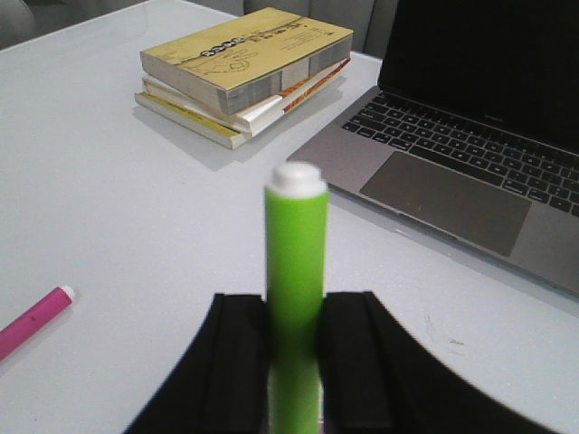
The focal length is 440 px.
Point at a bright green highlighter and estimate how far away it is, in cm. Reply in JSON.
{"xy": [296, 192], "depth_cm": 9.2}
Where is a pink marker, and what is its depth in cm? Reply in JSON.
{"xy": [55, 302], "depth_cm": 31.0}
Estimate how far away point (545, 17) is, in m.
0.45
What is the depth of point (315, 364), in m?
0.12
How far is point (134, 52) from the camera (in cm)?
64.2
